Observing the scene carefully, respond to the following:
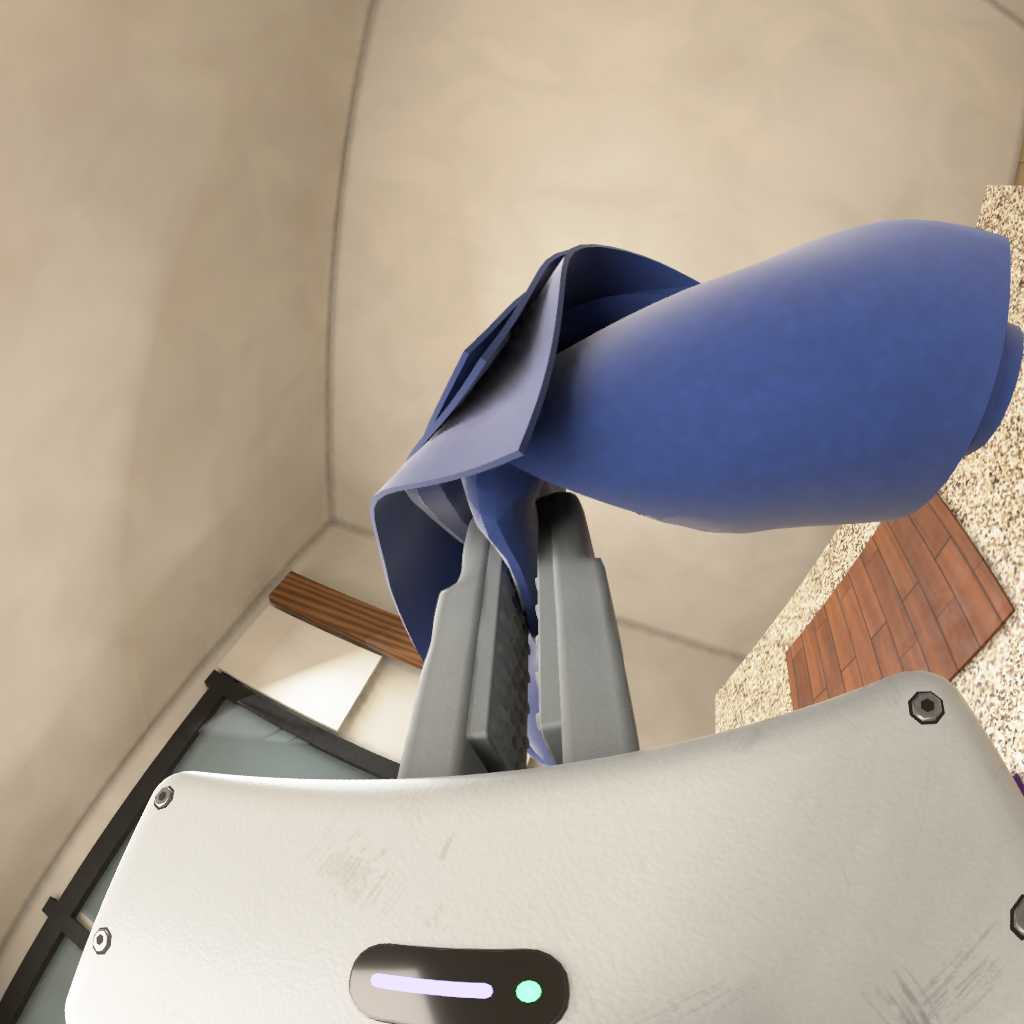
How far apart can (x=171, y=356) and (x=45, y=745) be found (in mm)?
1388

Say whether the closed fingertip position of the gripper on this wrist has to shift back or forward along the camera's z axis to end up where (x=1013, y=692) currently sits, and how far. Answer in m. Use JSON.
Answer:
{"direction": "forward", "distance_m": 0.208}

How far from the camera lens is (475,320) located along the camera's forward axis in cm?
193.3

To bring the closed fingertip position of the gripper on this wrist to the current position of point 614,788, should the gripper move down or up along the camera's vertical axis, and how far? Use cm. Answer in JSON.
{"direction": "down", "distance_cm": 2.8}

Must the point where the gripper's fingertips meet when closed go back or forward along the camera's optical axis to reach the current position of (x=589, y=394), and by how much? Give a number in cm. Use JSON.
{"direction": "back", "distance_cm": 6.6}

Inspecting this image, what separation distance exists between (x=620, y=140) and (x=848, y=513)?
1.902m

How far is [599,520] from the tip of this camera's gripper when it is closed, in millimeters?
2194

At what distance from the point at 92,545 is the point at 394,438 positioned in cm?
150.5

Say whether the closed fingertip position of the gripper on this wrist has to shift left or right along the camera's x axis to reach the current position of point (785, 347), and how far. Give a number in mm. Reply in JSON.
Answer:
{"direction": "right", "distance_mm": 35}

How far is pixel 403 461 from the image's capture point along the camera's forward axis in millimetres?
2433

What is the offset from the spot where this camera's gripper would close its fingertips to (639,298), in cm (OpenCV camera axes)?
(2.4, -4.8, -3.9)

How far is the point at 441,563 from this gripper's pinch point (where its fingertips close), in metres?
0.033

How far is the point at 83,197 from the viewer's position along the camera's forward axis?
70.8 centimetres

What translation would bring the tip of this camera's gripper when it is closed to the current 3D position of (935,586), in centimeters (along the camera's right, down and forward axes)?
(67.6, 12.2, 43.3)

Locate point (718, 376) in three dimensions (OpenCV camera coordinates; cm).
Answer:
(3.1, -2.1, 6.8)

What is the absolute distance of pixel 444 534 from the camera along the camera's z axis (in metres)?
0.143

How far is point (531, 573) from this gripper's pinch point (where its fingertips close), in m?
0.050

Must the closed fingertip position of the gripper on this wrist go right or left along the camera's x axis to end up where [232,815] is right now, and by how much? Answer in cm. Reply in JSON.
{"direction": "left", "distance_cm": 4.1}

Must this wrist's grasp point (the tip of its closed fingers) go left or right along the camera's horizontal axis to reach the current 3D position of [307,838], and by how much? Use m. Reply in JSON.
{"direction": "left", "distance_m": 0.028}

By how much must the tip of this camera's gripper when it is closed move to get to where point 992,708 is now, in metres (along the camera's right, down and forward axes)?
(0.618, 0.258, 0.235)
